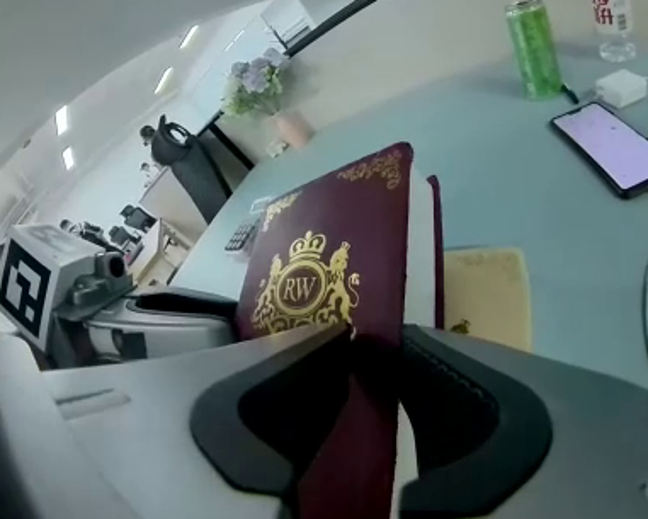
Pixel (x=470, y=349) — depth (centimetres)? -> About 7.9 cm from the camera.
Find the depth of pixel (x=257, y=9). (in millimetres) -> 3658 mm.
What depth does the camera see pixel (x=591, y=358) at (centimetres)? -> Close to 11.6 cm.
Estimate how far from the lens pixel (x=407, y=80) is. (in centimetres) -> It's roughly 50.6 cm from the lens.
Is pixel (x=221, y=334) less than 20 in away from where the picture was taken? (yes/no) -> yes
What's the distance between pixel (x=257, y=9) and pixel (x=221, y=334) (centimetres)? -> My estimate is 619.9 cm.
